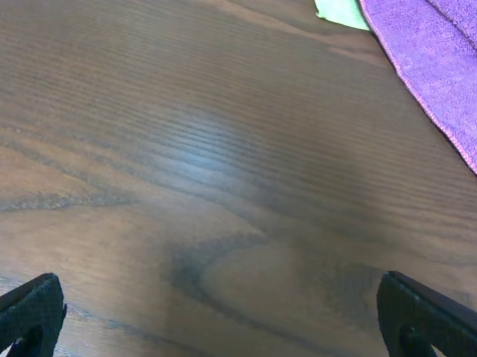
Right now, the lilac cloth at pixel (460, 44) is 34 cm from the gripper tips.
